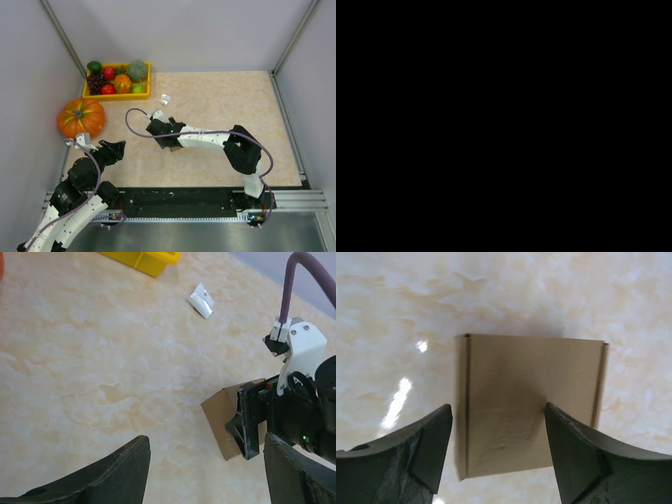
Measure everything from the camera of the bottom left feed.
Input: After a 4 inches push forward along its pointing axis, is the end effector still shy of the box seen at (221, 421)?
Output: Yes.
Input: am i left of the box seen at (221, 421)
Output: Yes.
